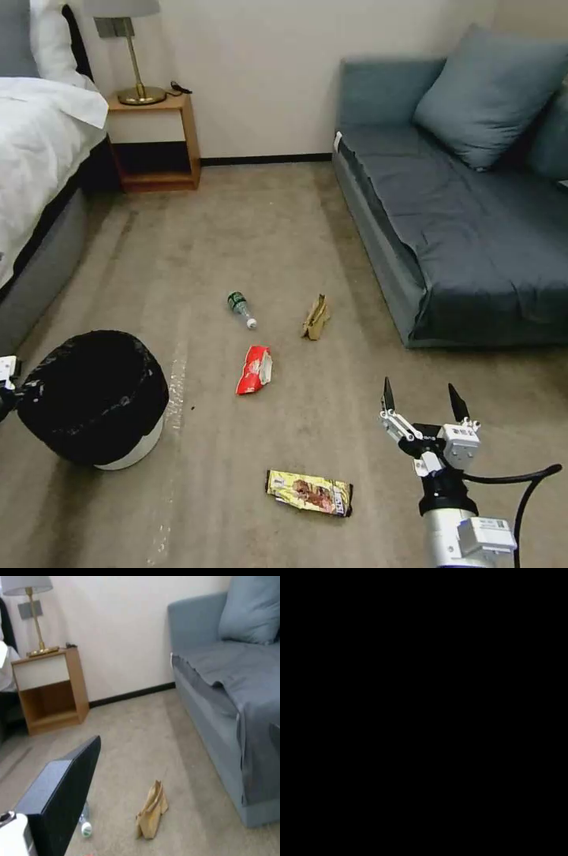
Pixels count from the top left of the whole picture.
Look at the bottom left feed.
the paper bag near 152,812 aperture needed: 2.7 inches
the paper bag near 152,812 depth: 27.9 inches
